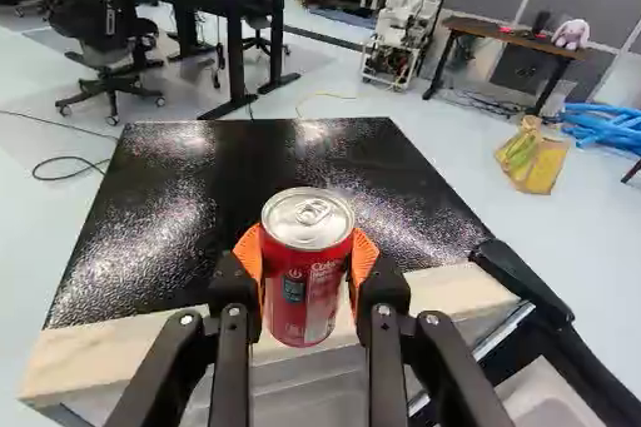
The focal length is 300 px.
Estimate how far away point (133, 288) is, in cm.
26.6
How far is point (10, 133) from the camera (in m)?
1.686
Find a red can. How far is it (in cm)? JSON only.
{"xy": [308, 222], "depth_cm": 13.2}
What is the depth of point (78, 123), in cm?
183.7
